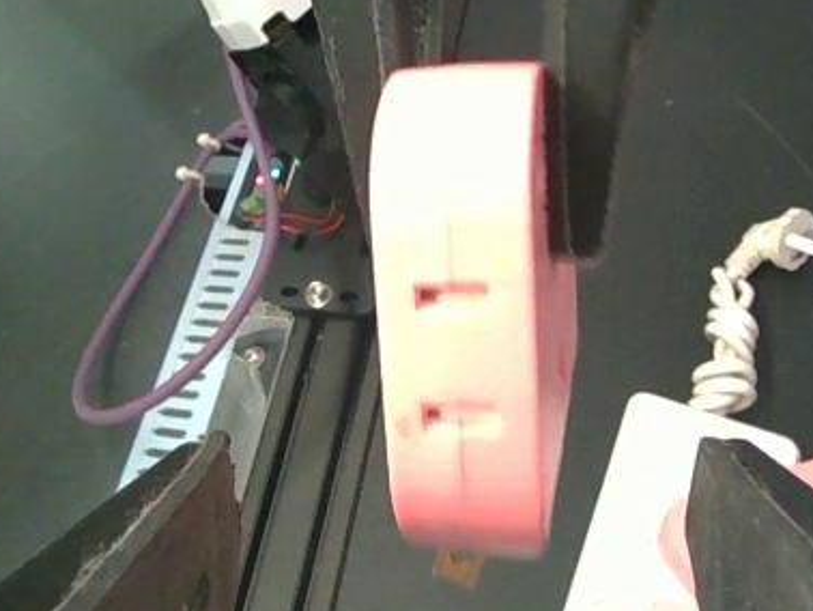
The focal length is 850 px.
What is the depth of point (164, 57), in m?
0.627
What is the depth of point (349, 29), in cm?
10.2
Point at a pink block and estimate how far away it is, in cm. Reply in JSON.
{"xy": [476, 297], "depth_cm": 8.8}
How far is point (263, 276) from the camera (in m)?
0.479
